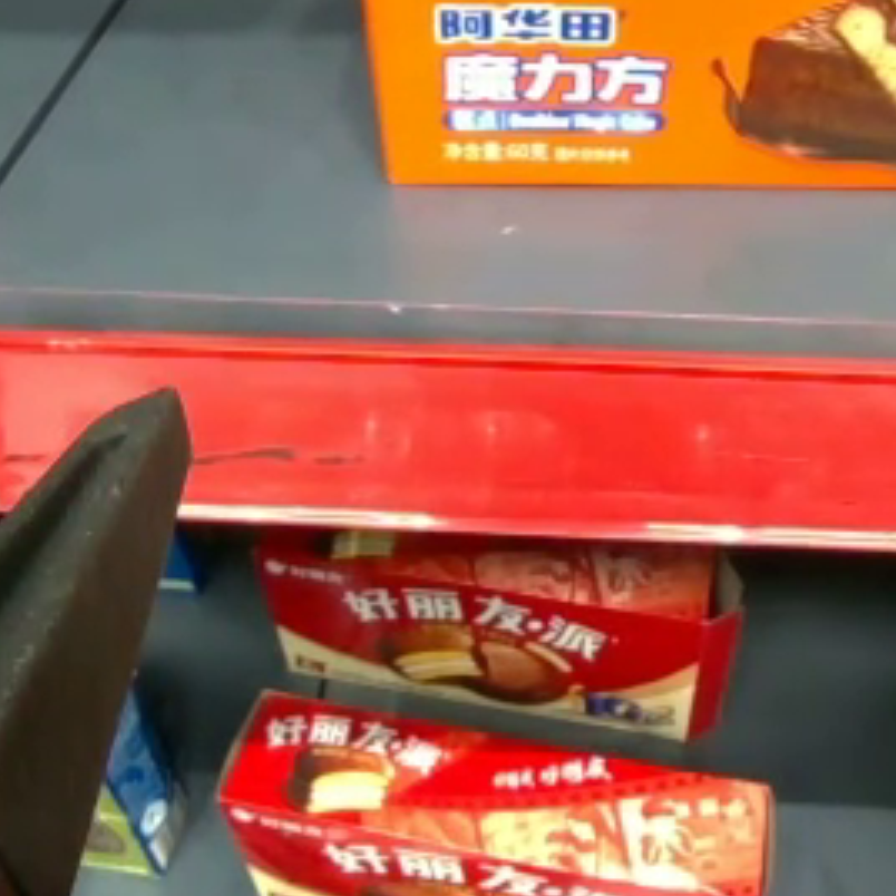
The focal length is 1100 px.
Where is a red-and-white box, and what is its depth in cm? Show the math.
Pixel: (566, 860)
Edges: (223, 793), (762, 895)
Size in the image = √((762 − 223)² + (895 − 793)²) = 549 px
True size ≈ 24.2 cm
Distance from the camera = focal length × true size / size in the image = 1100 × 24.2 / 549 = 48.5 cm
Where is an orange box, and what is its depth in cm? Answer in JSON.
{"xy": [663, 25], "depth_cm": 23.6}
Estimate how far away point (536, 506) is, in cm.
24.3
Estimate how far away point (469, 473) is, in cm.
24.1
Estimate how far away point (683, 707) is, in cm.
60.7
